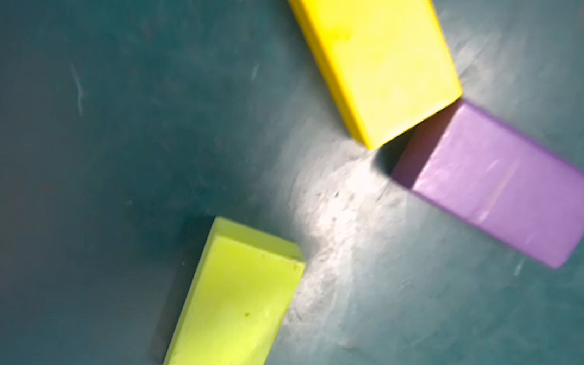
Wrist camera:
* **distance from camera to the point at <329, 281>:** 136 mm
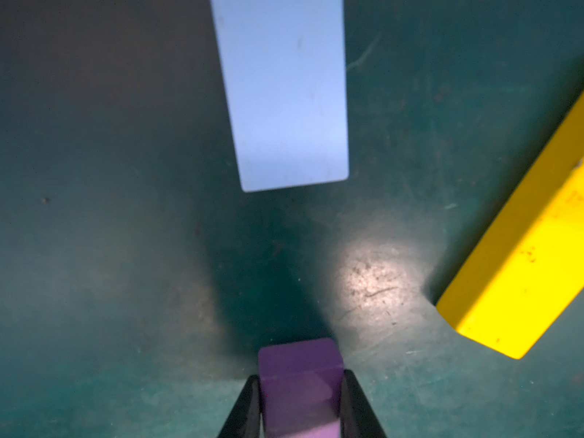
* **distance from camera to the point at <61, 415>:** 104 mm
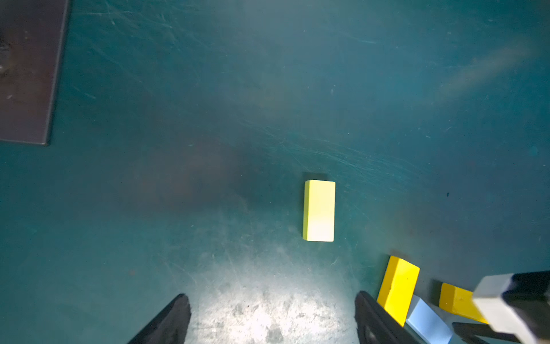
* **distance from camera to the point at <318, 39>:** 231 mm
